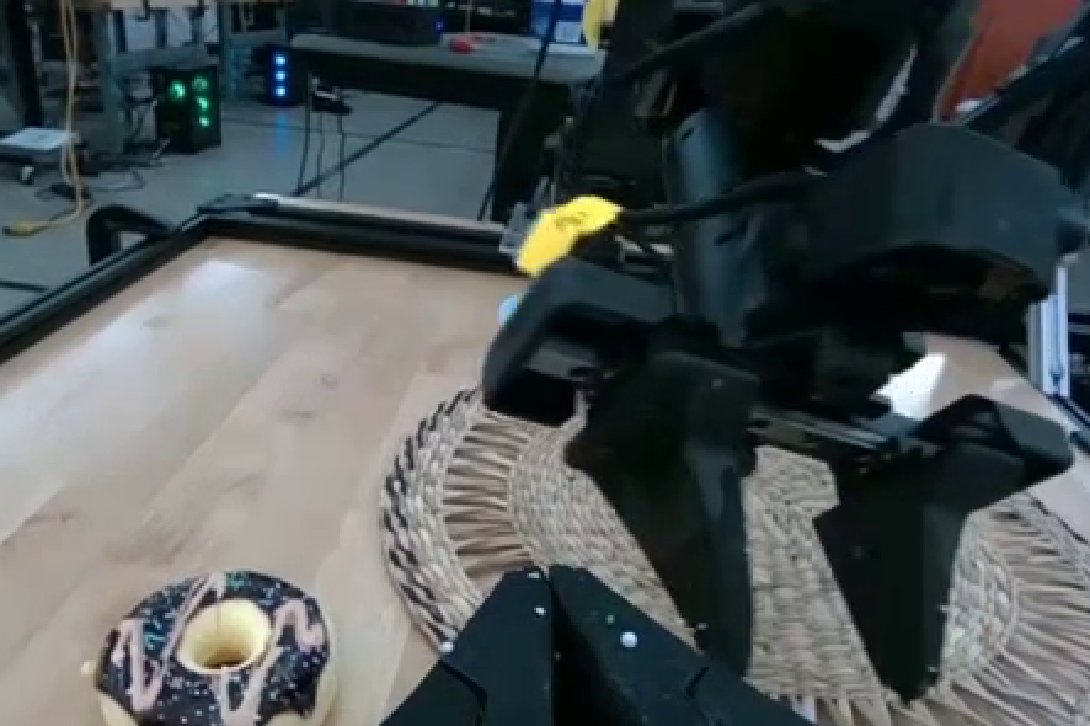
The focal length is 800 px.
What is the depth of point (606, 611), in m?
0.088
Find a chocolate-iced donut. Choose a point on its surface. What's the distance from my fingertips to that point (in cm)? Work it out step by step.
Where the fingertips would meet: at (538, 588), depth ≈ 11.0 cm
Chocolate-iced donut: at (215, 663), depth ≈ 26.9 cm
Ahead = object depth − fingertip depth = 26.9 − 11.0 = 15.9 cm
Right of the fingertips ≈ -9.4 cm
Down from the fingertips ≈ 5.3 cm
Total distance = √(ahead² + right² + down²) = √(15.9² + (-9.4)² + 5.3²) = 19.2 cm
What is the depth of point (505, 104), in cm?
108.9
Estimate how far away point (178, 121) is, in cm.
463.0
